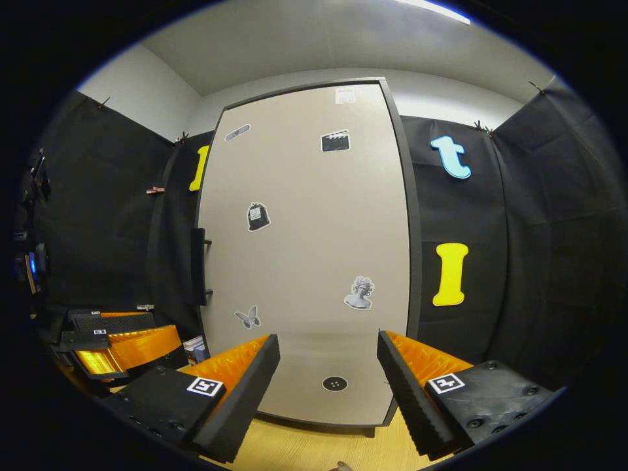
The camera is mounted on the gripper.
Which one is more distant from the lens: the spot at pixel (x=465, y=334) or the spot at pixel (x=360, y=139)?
My answer is the spot at pixel (x=465, y=334).
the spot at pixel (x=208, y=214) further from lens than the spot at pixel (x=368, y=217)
Yes
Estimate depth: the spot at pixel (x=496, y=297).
Around 66.0 centimetres.
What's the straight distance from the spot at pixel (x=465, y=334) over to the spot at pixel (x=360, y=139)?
About 98.7 centimetres, straight-line.
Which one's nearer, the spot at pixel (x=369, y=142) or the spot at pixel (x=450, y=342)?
The spot at pixel (x=369, y=142) is closest.
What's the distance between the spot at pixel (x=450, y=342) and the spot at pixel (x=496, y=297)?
My estimate is 32.3 centimetres.
